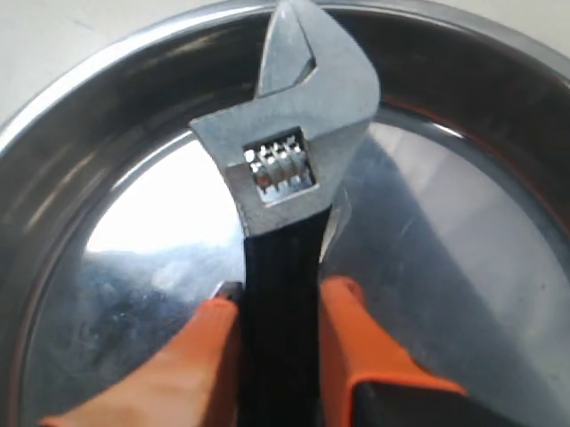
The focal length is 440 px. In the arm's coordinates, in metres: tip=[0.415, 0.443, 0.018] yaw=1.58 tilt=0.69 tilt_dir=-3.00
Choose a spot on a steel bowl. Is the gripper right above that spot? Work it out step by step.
Steel bowl: pixel (463, 222)
Where the gripper would land: (281, 311)
Offset right in the picture ≈ 0.055 m
Offset up in the picture ≈ 0.027 m
Picture right, in the arm's axes = (cos(yaw), sin(yaw)) = (cos(1.58), sin(1.58)) = (-0.009, 1.000)
Picture up, in the arm's axes = (-sin(yaw), cos(yaw)) = (-1.000, -0.009)
Move = offset right × picture right + offset up × picture up = 0.055 × (-0.009, 1.000) + 0.027 × (-1.000, -0.009) = (-0.027, 0.055) m
Target = tip + move = (0.415, 0.443) + (-0.027, 0.055) = (0.388, 0.498) m
Distance to move = √((-0.027)² + 0.055²) = 0.061 m
Lined up (within 0.02 m)? 0.061 ≥ 0.02, so no
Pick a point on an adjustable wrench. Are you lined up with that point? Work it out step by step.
Adjustable wrench: pixel (294, 134)
Where the gripper would land: (281, 311)
Offset right in the picture ≈ 0.006 m
Offset up in the picture ≈ 0.034 m
Picture right, in the arm's axes = (cos(yaw), sin(yaw)) = (cos(1.58), sin(1.58)) = (-0.009, 1.000)
Picture up, in the arm's axes = (-sin(yaw), cos(yaw)) = (-1.000, -0.009)
Move = offset right × picture right + offset up × picture up = 0.006 × (-0.009, 1.000) + 0.034 × (-1.000, -0.009) = (-0.034, 0.006) m
Target = tip + move = (0.415, 0.443) + (-0.034, 0.006) = (0.381, 0.449) m
Distance to move = √((-0.034)² + 0.006²) = 0.035 m
Lined up (within 0.02 m)? 0.035 ≥ 0.02, so no
